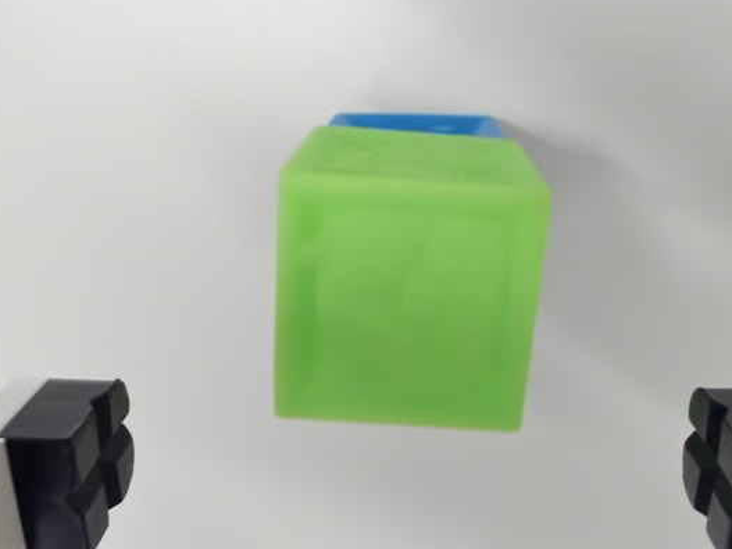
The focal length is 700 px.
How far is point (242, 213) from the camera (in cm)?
24.5
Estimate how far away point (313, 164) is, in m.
0.144
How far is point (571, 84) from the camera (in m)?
0.232
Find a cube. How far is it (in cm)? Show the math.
Position in the image: (410, 253)
Edge pixels: (277, 265), (539, 281)
Size in pixels = sqrt((539 - 277)**2 + (281 - 265)**2) = 262 px
Real size ~ 5.3 cm
Depth = focal length * real size / size in pixels = 700 * 5.3 / 262 = 14.2 cm
